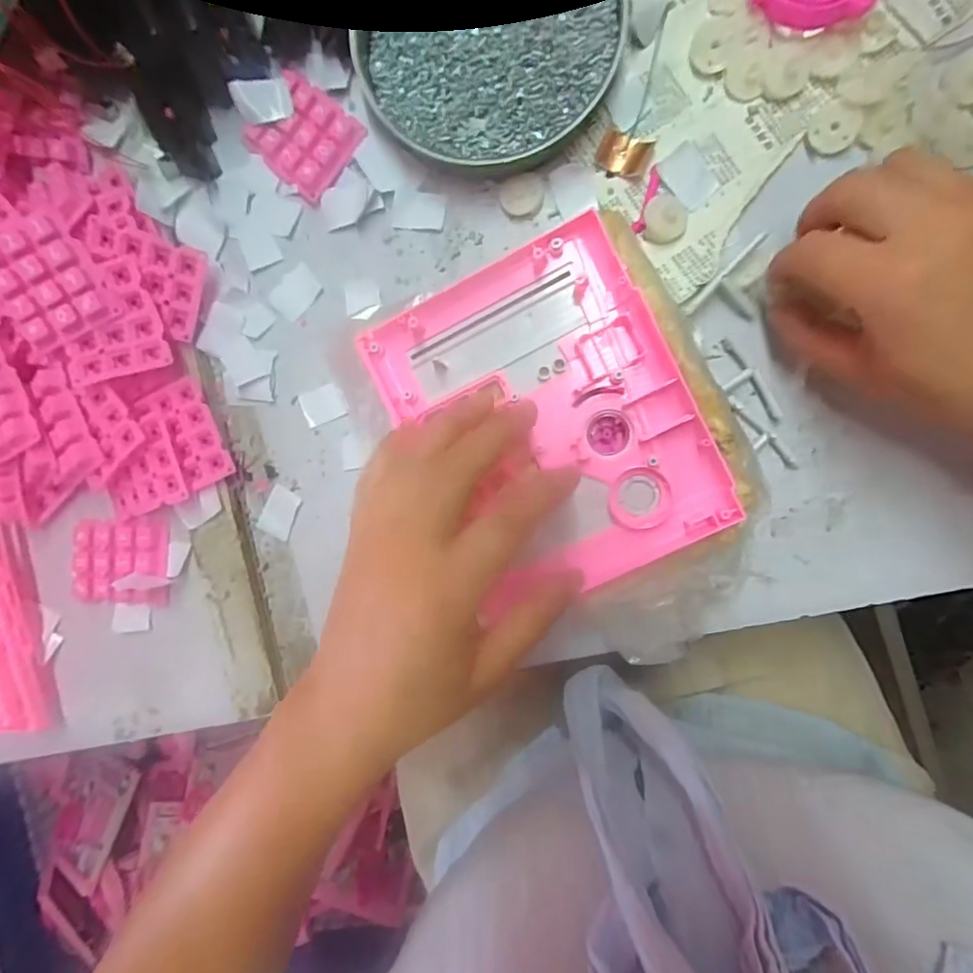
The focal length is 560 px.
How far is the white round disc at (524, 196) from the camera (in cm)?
30.4
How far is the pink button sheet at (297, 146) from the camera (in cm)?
30.9
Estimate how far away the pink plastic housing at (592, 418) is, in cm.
27.7
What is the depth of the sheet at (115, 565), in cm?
33.1
